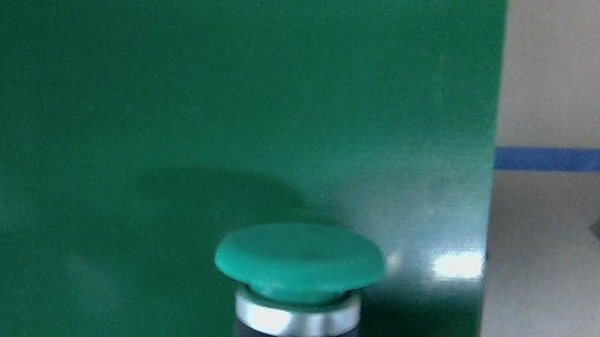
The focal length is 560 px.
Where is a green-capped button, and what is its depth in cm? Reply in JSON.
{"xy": [300, 265], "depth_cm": 13.6}
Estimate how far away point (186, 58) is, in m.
0.15
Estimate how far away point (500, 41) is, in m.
0.15
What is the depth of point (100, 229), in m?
0.16
